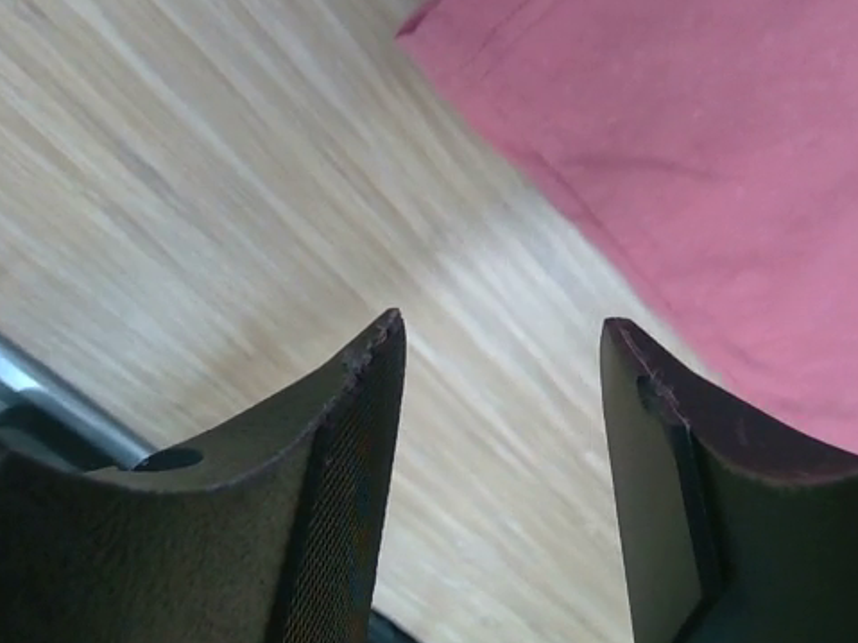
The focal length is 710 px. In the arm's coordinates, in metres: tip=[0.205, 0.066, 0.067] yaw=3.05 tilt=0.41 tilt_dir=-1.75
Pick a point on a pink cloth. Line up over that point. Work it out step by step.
Pink cloth: pixel (781, 51)
Where the gripper would land: (501, 219)
Offset right in the picture ≈ 0.073 m
Offset up in the picture ≈ 0.048 m
Picture right, in the arm's axes = (cos(yaw), sin(yaw)) = (cos(3.05), sin(3.05)) = (-0.996, 0.091)
Picture up, in the arm's axes = (-sin(yaw), cos(yaw)) = (-0.091, -0.996)
Move = offset right × picture right + offset up × picture up = 0.073 × (-0.996, 0.091) + 0.048 × (-0.091, -0.996) = (-0.077, -0.041) m
New position = tip + move = (0.205, 0.066) + (-0.077, -0.041) = (0.128, 0.025) m
Length of the move = √((-0.077)² + (-0.041)²) = 0.087 m
Lined up to begin with (within 0.02 m)? 0.087 ≥ 0.02, so no
